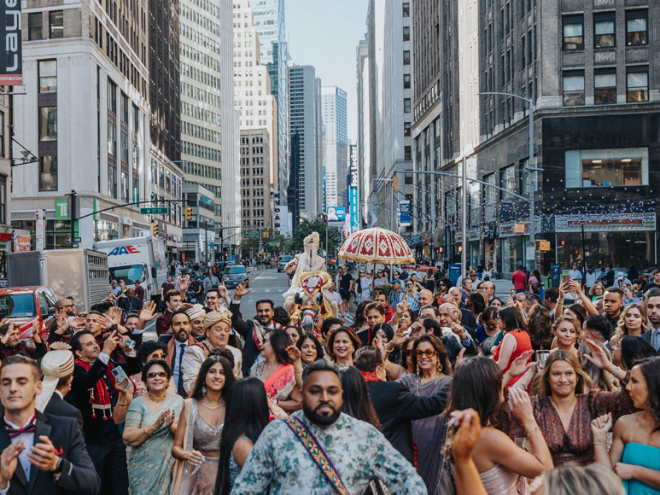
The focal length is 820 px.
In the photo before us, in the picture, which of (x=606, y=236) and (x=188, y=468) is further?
(x=606, y=236)

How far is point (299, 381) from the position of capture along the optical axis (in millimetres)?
7317

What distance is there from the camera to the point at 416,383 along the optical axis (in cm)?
682

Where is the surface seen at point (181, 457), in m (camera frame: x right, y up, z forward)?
(-1.10, -1.56, 6.04)

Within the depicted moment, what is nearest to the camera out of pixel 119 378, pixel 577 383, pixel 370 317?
pixel 577 383

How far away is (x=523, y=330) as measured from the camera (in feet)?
27.6

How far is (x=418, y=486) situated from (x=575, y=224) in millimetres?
46222

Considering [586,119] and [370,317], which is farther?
[586,119]

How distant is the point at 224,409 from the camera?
605 centimetres

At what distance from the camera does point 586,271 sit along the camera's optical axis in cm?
3691

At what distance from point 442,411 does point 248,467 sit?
2184 millimetres

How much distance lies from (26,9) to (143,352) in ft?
189

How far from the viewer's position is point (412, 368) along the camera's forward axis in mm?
7164

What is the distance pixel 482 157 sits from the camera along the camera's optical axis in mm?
63383

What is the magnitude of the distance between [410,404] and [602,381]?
1810mm

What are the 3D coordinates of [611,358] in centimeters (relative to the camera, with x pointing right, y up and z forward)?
(294, -116, 866)

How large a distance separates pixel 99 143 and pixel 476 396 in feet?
197

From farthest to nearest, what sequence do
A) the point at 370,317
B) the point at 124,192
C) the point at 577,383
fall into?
the point at 124,192
the point at 370,317
the point at 577,383

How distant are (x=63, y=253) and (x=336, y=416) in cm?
2595

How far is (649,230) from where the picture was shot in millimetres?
47983

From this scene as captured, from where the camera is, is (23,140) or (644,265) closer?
(644,265)

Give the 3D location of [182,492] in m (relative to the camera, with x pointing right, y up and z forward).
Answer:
(-1.13, -1.88, 6.24)

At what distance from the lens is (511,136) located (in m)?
54.7
